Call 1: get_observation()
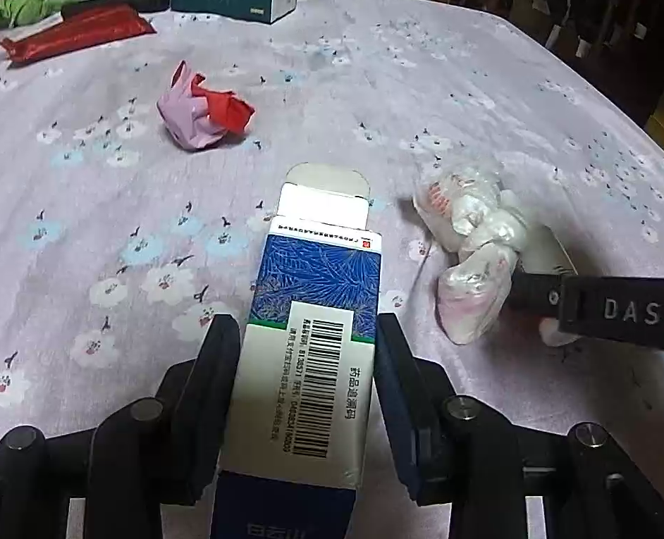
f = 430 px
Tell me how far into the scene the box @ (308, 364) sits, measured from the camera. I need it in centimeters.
The box @ (308, 364) has a depth from the camera of 10.7 cm.
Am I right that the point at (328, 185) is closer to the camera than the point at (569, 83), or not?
Yep
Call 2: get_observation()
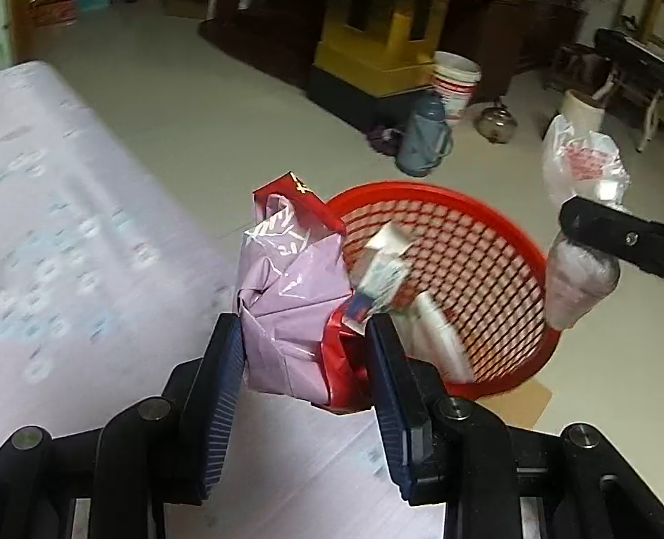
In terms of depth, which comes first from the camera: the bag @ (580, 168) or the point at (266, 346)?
Between the bag @ (580, 168) and the point at (266, 346), the one more in the foreground is the point at (266, 346).
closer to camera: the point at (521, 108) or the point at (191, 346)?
When the point at (521, 108) and the point at (191, 346) are compared by distance to the camera, the closer is the point at (191, 346).
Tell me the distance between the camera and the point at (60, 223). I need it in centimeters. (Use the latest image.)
The camera sees the point at (60, 223) at a depth of 31.5 cm.
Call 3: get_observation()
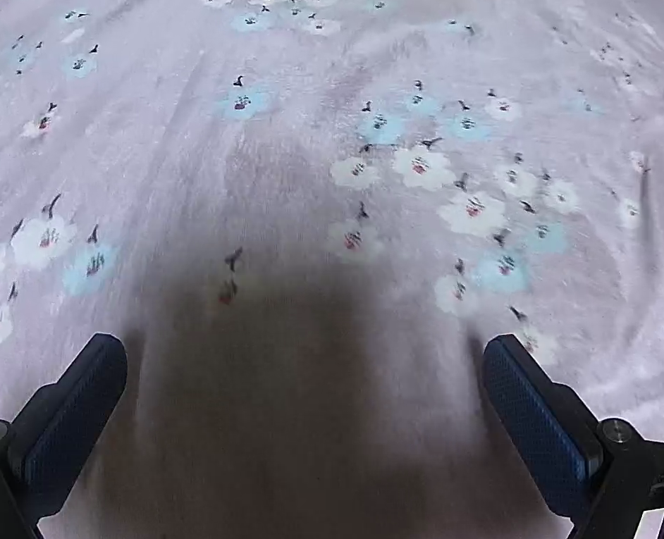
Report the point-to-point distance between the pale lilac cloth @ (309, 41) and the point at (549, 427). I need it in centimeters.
In the real scene, the pale lilac cloth @ (309, 41) and the point at (549, 427) are separated by 20.2 cm, point to point.
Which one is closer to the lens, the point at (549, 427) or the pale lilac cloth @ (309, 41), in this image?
Of the point at (549, 427) and the pale lilac cloth @ (309, 41), the lower depth value goes to the point at (549, 427).
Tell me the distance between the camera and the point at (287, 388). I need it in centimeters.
From the viewpoint of this photo, the point at (287, 388) is 12.3 cm away.
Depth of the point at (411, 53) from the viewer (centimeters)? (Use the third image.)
The estimated depth of the point at (411, 53) from the camera is 20.3 cm.
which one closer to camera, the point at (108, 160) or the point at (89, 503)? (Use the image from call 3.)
Comparing the point at (108, 160) with the point at (89, 503), the nearer to the camera is the point at (89, 503).
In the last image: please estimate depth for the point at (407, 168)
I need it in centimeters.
From where the picture was taken, the point at (407, 168) is about 16.5 cm away.
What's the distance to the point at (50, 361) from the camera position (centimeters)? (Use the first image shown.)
Along the camera's viewing axis, the point at (50, 361) is 14.9 cm out.
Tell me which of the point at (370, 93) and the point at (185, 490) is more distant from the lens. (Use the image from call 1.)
Of the point at (370, 93) and the point at (185, 490), the camera is farther from the point at (370, 93).
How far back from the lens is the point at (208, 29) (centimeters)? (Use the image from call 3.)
The camera is separated from the point at (208, 29) by 20.3 cm.
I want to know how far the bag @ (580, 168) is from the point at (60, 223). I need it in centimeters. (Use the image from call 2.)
The distance from the bag @ (580, 168) to the point at (60, 223) is 37.3 cm.
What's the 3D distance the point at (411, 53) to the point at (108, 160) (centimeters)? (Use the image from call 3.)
The straight-line distance between the point at (411, 53) and the point at (108, 160) is 15.8 cm.
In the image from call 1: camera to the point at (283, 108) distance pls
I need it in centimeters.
The z-distance from the camera to the point at (283, 108) is 30.5 cm.
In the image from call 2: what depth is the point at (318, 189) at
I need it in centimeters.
The range from the camera to the point at (318, 189) is 167.7 cm.
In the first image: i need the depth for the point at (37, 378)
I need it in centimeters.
The point at (37, 378) sits 14.3 cm from the camera.
